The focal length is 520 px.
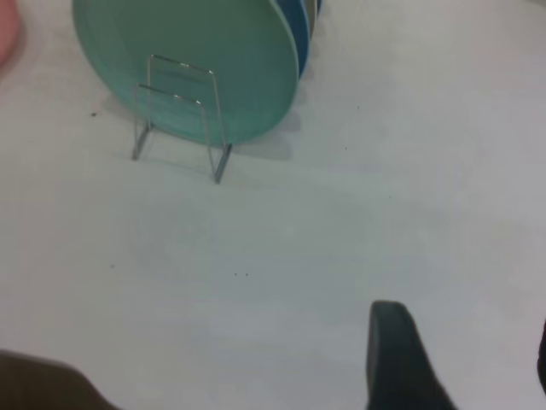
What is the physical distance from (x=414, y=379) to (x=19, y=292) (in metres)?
0.410

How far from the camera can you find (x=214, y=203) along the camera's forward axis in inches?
19.13

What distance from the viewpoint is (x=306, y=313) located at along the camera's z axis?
1.436ft

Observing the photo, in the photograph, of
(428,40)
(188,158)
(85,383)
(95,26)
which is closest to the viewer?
(85,383)

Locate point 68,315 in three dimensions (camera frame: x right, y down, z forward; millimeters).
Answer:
(-161, 86, 422)

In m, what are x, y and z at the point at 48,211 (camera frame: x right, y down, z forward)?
(-0.197, 0.002, 0.468)

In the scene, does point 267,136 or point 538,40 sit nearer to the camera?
point 267,136

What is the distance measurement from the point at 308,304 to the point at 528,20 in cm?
48.7

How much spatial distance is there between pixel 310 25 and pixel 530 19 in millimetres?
373

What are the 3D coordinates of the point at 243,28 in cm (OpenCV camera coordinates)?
(-1.9, -13.8, 39.9)

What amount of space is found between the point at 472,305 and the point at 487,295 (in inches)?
0.72

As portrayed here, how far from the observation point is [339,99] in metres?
0.567

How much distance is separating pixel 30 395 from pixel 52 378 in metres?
0.019

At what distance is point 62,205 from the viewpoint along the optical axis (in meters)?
0.472

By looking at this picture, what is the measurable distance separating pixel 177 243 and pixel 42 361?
5.54 inches

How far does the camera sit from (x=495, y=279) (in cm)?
46.9

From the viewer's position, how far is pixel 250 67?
0.427m

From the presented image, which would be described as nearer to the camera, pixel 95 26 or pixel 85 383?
pixel 85 383

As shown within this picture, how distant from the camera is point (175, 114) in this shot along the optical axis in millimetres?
497

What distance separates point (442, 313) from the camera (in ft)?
1.469

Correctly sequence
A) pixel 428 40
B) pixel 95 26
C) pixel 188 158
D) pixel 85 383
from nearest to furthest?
1. pixel 85 383
2. pixel 95 26
3. pixel 188 158
4. pixel 428 40

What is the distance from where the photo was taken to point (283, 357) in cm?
41.8
